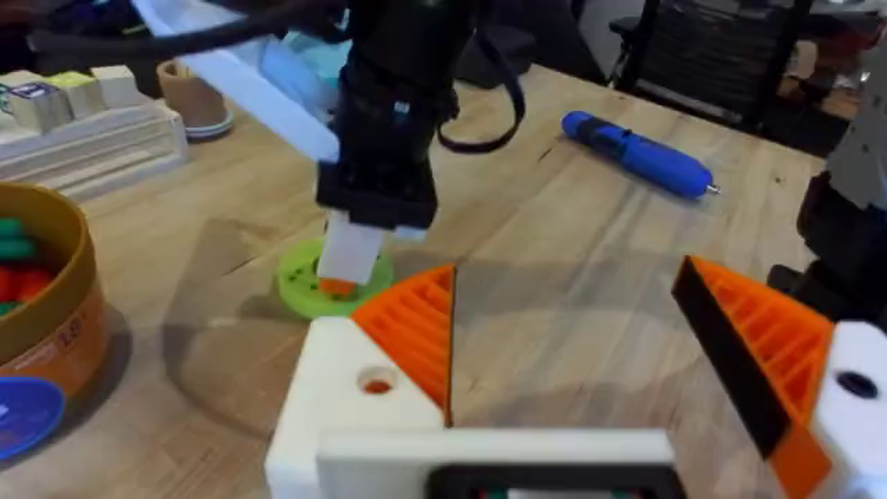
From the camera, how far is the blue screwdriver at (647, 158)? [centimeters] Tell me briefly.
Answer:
The depth of the blue screwdriver at (647, 158) is 61.0 centimeters.
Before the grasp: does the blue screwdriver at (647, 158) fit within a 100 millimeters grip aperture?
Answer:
Yes.
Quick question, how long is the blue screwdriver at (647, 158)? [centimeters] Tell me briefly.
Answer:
Along its longest axis, the blue screwdriver at (647, 158) measures 21.5 centimeters.
